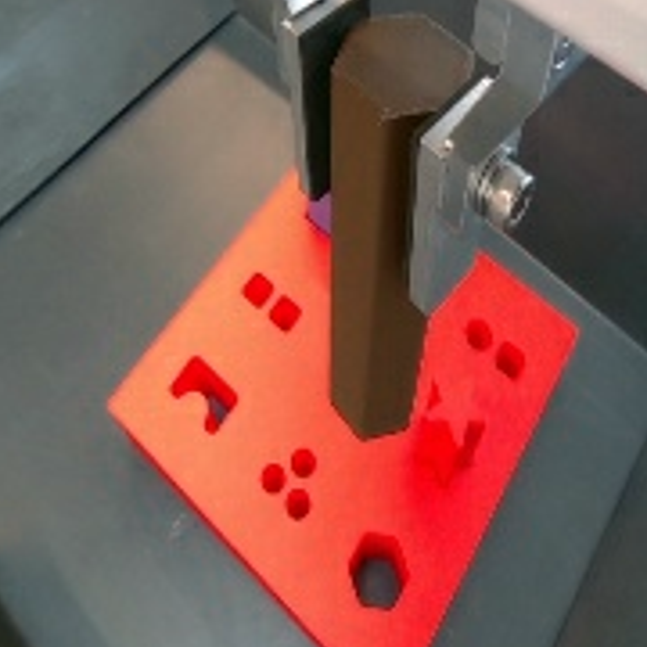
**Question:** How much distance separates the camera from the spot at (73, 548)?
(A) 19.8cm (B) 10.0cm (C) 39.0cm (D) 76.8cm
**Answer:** C

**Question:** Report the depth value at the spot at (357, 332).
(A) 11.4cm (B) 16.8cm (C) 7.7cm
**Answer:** B

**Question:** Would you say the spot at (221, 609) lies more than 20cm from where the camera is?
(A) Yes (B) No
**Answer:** A

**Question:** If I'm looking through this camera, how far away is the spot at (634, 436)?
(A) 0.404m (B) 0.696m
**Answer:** A

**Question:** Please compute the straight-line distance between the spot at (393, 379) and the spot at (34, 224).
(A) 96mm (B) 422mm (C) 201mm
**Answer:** B

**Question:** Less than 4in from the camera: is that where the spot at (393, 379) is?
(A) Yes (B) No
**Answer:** B

